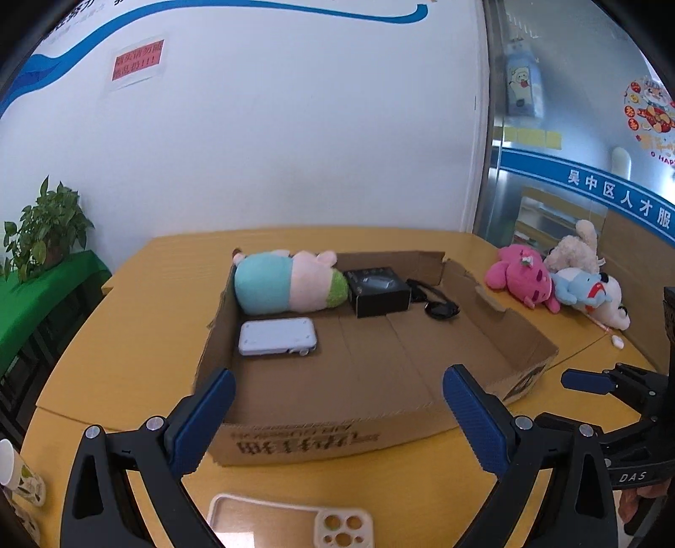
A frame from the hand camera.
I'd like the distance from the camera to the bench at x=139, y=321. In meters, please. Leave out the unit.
0.39
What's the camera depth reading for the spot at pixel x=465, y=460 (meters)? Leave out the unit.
0.22
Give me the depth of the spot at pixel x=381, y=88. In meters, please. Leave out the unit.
0.72
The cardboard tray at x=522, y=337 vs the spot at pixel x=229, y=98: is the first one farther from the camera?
No
